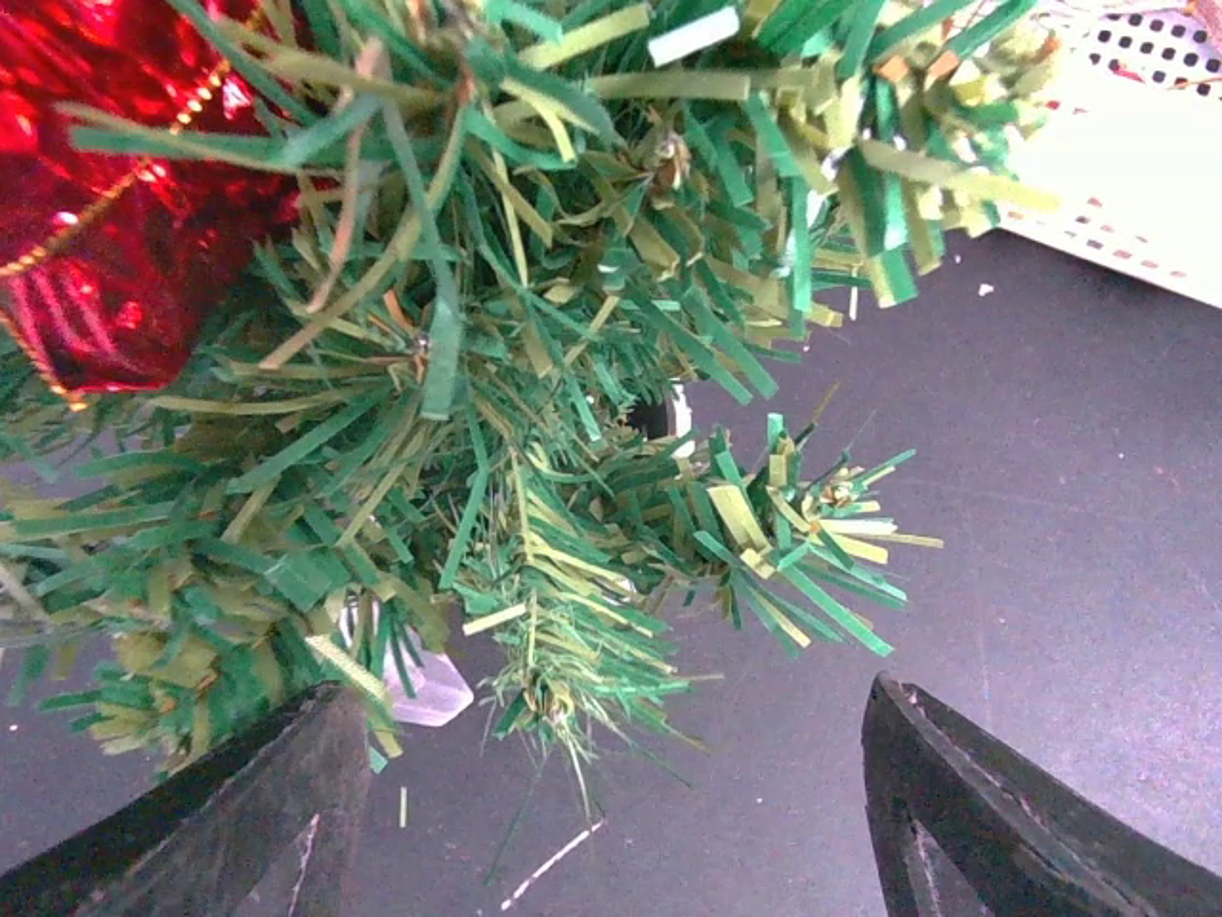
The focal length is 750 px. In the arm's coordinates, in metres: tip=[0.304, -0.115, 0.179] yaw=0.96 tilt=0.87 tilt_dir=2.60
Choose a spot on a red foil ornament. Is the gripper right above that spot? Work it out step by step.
Red foil ornament: pixel (96, 191)
Where the gripper would land: (665, 771)
Offset right in the picture ~ -0.035 m
Offset up in the picture ~ 0.033 m
Picture right, in the arm's axes = (cos(yaw), sin(yaw)) = (cos(0.96), sin(0.96)) = (0.574, 0.819)
Picture up, in the arm's axes = (-sin(yaw), cos(yaw)) = (-0.819, 0.574)
Move = offset right * picture right + offset up * picture up = -0.035 * (0.574, 0.819) + 0.033 * (-0.819, 0.574) = (-0.047, -0.010) m
Goal = tip + move = (0.304, -0.115) + (-0.047, -0.010) = (0.257, -0.125) m
Distance to move = sqrt((-0.047)**2 + (-0.010)**2) = 0.048 m
Lined up (within 0.02 m)? 0.048 >= 0.02, so no
